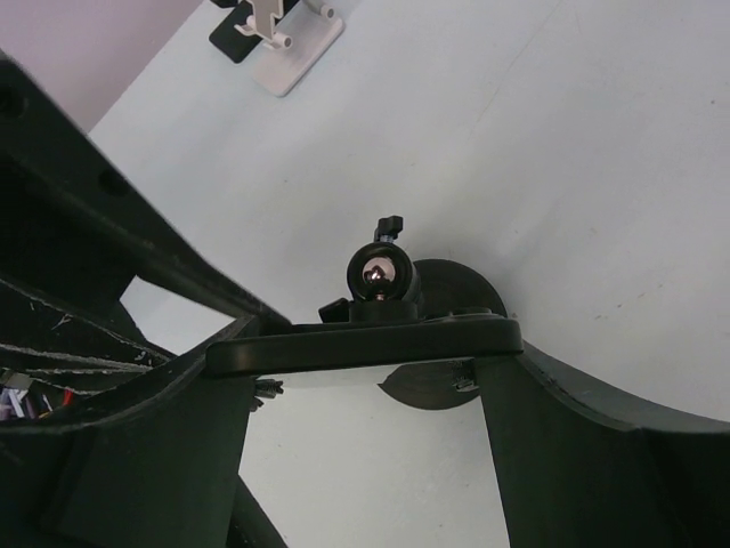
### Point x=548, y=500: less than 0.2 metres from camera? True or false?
True.

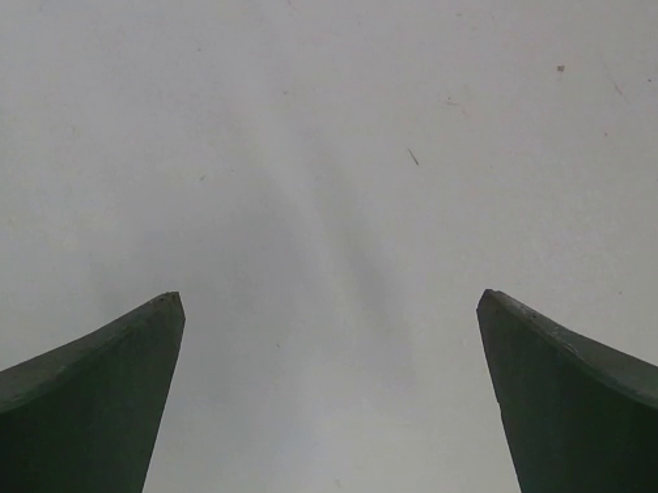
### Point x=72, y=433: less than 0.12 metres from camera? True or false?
True.

